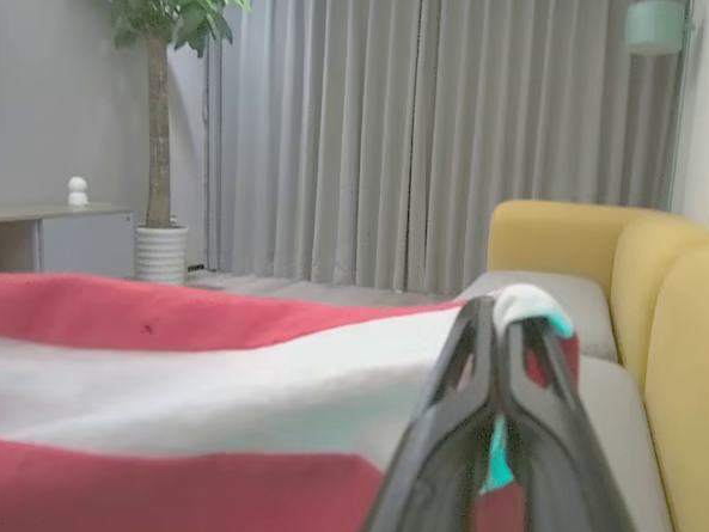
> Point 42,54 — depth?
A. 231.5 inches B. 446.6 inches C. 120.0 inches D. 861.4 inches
C.
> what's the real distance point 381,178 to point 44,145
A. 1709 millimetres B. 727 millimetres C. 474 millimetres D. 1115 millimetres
A.
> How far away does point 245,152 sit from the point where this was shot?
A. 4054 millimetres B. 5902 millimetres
A.
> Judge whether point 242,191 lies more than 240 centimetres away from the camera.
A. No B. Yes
B.
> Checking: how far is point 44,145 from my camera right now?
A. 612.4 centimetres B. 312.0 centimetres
B.
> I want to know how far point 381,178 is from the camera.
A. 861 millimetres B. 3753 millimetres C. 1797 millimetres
B.
